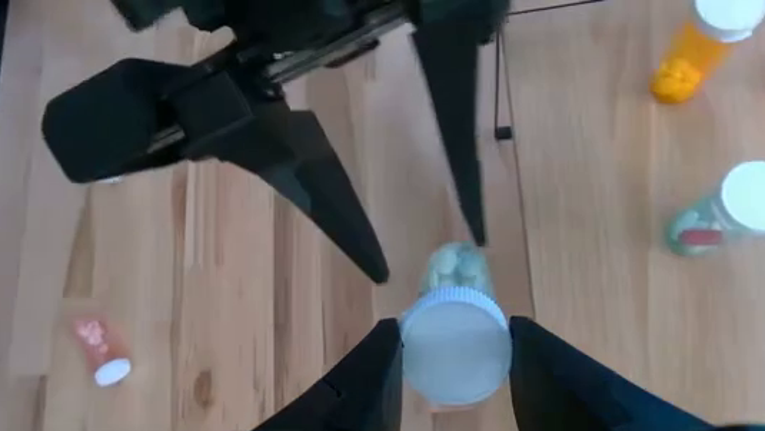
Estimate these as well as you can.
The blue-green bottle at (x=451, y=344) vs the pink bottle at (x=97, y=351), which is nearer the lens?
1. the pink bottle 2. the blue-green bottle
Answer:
2
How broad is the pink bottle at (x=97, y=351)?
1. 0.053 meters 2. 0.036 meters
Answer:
2
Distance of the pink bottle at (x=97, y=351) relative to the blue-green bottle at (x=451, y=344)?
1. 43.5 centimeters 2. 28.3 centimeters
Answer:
1
